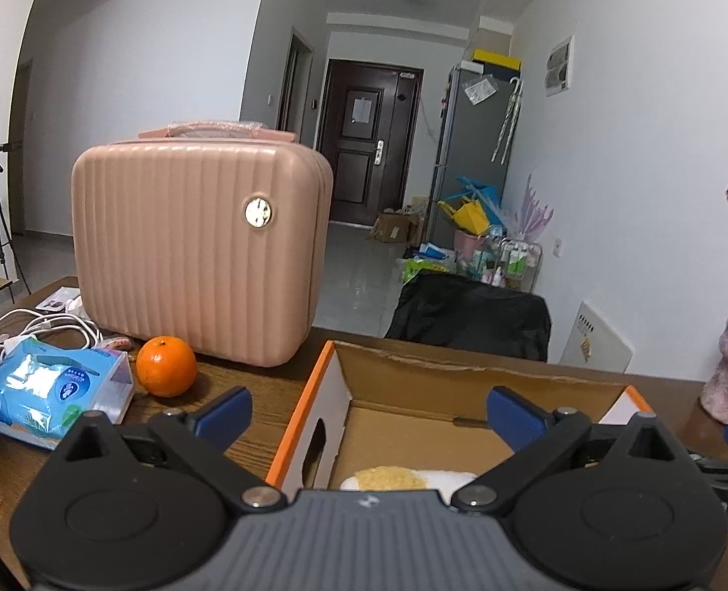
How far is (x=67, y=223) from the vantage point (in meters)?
2.615

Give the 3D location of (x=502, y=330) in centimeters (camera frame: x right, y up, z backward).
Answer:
(43.1, -11.0, -109.5)

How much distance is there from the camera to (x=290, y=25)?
8.320 feet

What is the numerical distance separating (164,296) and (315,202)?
188 mm

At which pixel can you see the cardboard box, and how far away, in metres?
(450, 369), 0.332 metres

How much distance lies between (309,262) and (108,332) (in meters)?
0.283

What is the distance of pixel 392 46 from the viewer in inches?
144.60

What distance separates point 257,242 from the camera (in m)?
0.322

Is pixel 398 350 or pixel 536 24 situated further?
pixel 536 24

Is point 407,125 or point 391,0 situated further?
point 407,125

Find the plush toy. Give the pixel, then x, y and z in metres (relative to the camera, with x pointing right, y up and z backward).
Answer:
(407, 479), at (0.027, -0.114, -0.208)

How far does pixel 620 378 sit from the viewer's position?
46.3 cm

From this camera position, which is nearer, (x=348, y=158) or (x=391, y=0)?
(x=391, y=0)

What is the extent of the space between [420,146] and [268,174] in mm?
4300

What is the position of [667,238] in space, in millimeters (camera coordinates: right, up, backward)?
(895, 172, -807)

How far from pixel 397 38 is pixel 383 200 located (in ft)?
6.816

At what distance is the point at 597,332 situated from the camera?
113.0 centimetres

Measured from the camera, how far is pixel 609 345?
41.08 inches

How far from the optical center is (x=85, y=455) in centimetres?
7.0
